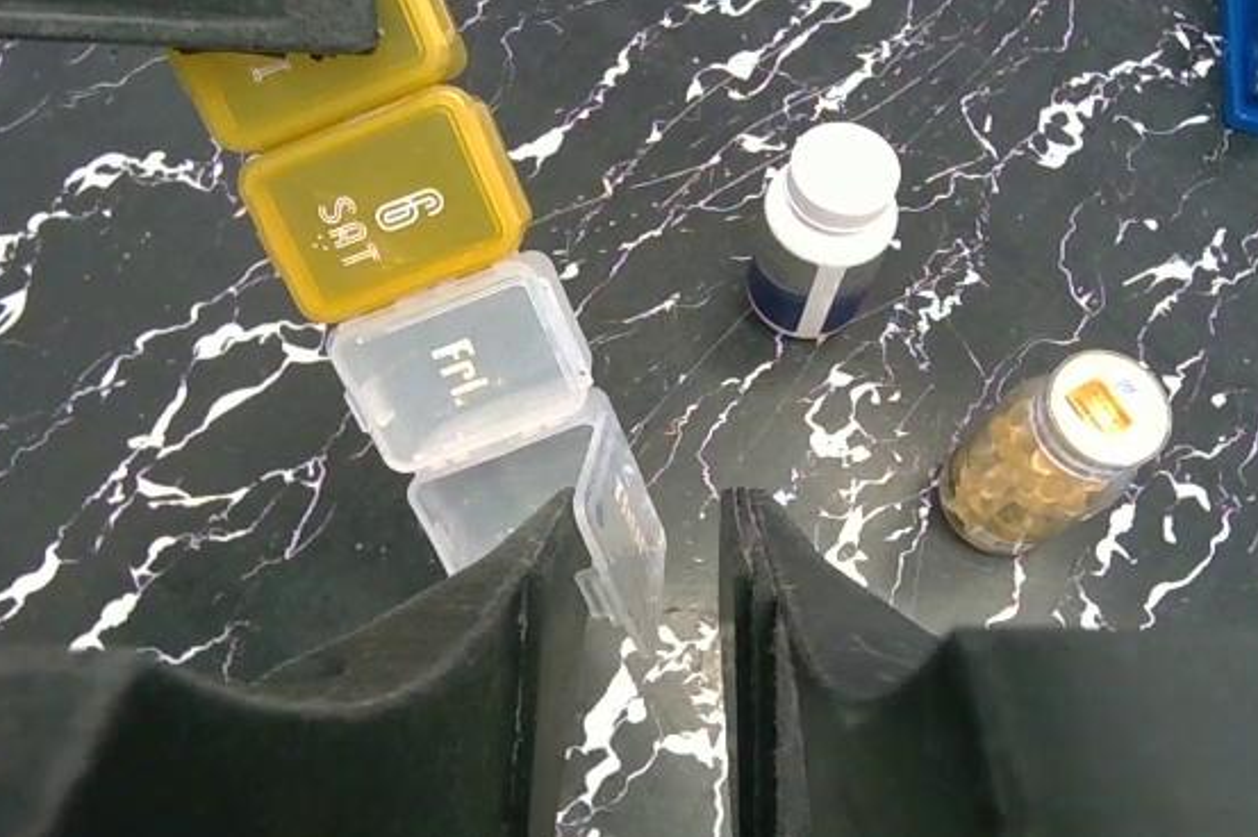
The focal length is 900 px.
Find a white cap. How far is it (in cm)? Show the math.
Location: (845, 173)
Edge pixels: (788, 177), (899, 177)
Span in pixels = 899 − 788 = 111 px
Physical span ≈ 3.9 cm
Distance = focal length × physical span / span in pixels = 900 × 3.9 / 111 = 31.6 cm
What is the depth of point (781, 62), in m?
0.442
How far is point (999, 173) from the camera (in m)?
0.424
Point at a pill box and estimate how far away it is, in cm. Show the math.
Location: (399, 201)
Edge pixels: (269, 251), (508, 158)
Span in pixels = √((508 − 269)² + (251 − 158)²) = 256 px
Physical span ≈ 4.2 cm
Distance = focal length × physical span / span in pixels = 900 × 4.2 / 256 = 14.8 cm
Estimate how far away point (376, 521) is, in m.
0.341
